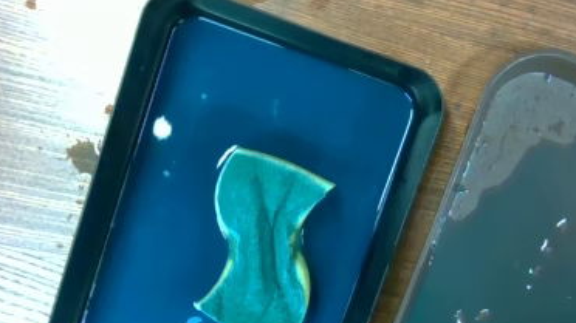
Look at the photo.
i need the depth for the point at [65, 277]
Answer in m.
0.314
please estimate depth for the point at [446, 261]
Answer in m.
0.344
How far from the camera would you say the point at [75, 257] is (m)?
0.319
Guess how far the point at [250, 183] is from the lens. Answer in m.
0.312
From this vantage point, how far off is the point at [270, 93] (m)?
0.340
In this picture, how far from the camera is the point at [479, 244] (m)?
0.343
